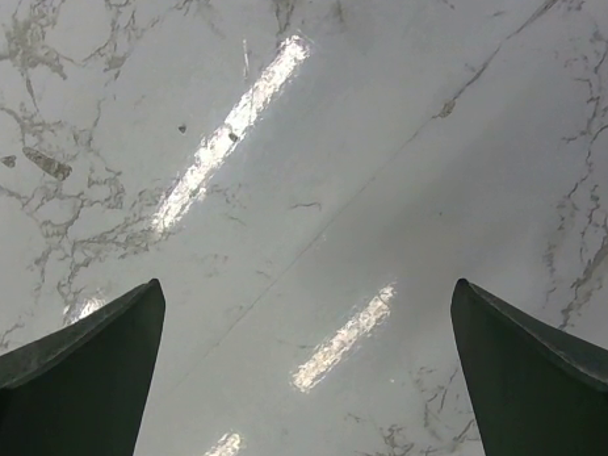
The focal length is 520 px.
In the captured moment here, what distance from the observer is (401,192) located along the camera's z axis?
0.640ft

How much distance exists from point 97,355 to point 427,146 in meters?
0.133

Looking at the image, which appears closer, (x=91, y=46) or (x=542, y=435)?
(x=542, y=435)

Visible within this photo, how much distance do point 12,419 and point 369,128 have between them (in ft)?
0.492

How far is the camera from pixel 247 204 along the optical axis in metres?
0.213

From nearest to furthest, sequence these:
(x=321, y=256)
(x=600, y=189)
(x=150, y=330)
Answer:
(x=150, y=330) < (x=600, y=189) < (x=321, y=256)

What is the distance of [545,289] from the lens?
189 mm

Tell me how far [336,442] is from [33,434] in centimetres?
17.0

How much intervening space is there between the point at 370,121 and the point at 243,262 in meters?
0.080

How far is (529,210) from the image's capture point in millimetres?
184

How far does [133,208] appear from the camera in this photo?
0.750 ft

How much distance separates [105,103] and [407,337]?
0.161 metres

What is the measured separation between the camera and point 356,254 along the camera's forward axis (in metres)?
0.206

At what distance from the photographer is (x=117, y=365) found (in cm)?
11.6

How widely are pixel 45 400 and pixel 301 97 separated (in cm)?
14.3

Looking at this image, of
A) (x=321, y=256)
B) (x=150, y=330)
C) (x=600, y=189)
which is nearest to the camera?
(x=150, y=330)

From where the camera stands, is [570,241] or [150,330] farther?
[570,241]

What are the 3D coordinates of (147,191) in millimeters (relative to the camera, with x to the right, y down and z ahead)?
(-68, -16, 225)

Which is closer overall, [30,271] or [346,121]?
[346,121]

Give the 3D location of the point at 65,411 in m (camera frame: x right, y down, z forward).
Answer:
(-0.043, 0.033, 0.092)

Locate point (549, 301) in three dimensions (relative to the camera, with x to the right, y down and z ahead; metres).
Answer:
(0.092, 0.027, 0.190)

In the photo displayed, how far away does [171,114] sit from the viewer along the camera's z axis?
0.213 meters

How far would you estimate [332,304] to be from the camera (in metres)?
0.213
